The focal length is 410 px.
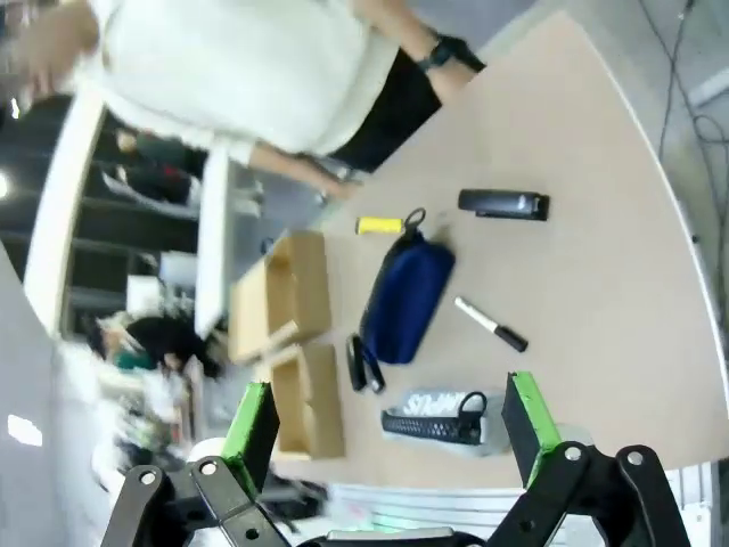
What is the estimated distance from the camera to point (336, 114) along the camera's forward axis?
75.9cm

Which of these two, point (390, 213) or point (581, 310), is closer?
point (581, 310)

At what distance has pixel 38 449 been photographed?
3.515 meters

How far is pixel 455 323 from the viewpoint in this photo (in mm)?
600

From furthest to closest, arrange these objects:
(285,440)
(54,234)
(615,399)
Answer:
(54,234) > (285,440) > (615,399)

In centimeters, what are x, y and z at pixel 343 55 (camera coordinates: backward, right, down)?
(-67.5, -3.9, -41.0)

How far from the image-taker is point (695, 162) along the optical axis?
0.922m

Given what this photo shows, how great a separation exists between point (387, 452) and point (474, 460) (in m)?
0.216

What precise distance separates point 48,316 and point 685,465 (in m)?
5.670

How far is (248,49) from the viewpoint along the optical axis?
0.621 meters

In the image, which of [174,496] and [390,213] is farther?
[390,213]

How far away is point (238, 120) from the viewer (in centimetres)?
74.5

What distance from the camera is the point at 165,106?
27.11 inches

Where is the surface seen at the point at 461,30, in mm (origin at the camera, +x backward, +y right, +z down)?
(-1869, 511, -1323)

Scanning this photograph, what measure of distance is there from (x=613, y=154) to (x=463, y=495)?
2.090 feet

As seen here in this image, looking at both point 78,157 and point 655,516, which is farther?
point 78,157

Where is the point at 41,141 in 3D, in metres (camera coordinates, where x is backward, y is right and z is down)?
(-3.814, -4.007, -1.730)

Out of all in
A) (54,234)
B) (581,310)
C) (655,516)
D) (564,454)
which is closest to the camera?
(655,516)

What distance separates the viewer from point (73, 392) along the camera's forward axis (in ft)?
14.721

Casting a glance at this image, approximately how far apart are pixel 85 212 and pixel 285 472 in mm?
4759

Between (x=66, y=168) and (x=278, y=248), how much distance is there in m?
4.689

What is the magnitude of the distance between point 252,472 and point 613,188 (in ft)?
1.484

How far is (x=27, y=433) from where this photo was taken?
132.25 inches
